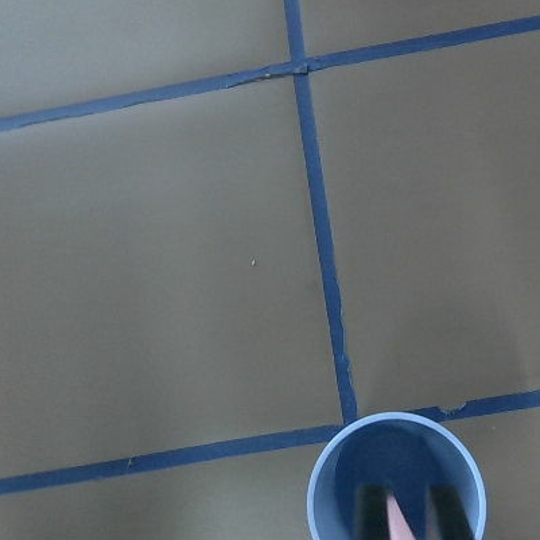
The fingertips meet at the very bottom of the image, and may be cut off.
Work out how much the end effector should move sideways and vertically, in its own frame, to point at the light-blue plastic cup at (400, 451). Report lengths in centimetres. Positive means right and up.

(1.1, -5.2)

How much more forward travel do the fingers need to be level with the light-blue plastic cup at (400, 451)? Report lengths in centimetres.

19.4

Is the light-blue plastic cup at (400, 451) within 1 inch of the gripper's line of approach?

no

